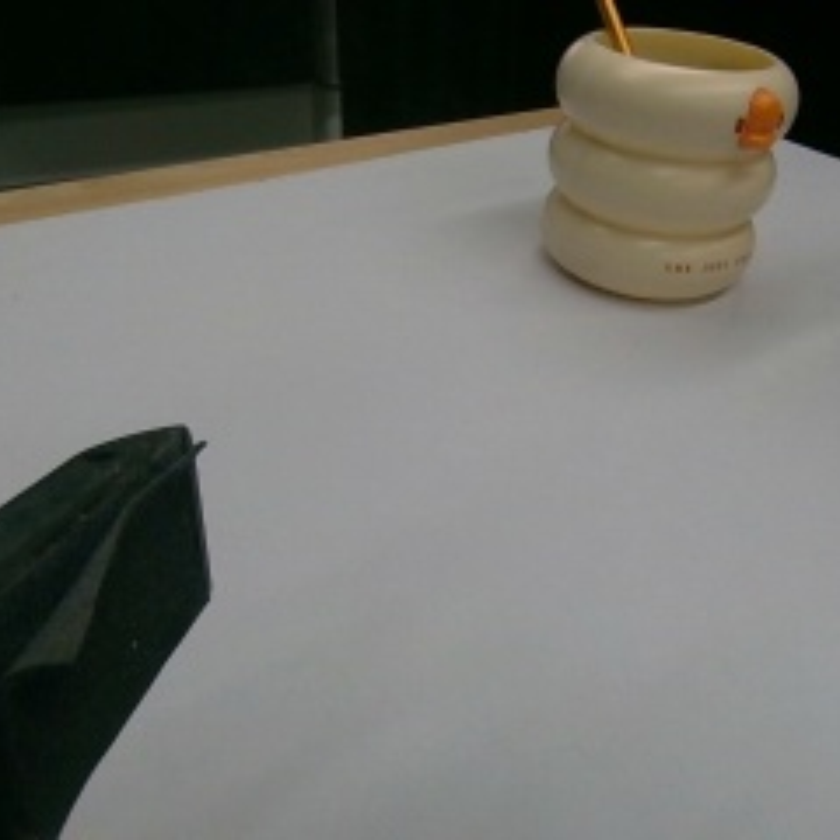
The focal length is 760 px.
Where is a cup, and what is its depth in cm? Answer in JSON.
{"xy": [680, 110], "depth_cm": 29.0}
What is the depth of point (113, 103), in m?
1.55
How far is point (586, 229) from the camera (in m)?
0.34
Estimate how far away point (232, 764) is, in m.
0.16
